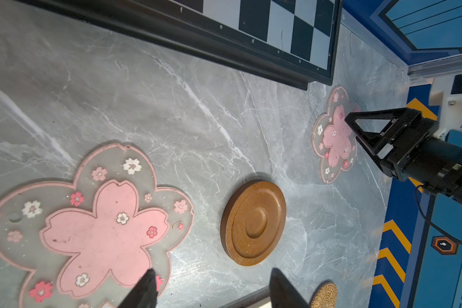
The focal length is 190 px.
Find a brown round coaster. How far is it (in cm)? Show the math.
Pixel: (254, 217)
Endpoints: (241, 264), (264, 181)
Size in the image = √((264 - 241)² + (264 - 181)²) = 86 px
Physical size ≈ 10.7 cm
Depth = focal length · physical size / size in the image = 190 · 10.7 / 86 = 23.6 cm
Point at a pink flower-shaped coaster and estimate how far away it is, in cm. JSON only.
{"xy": [86, 232], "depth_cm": 16.5}
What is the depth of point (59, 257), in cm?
15.8
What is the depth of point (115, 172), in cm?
17.0
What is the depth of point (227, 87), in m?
0.217
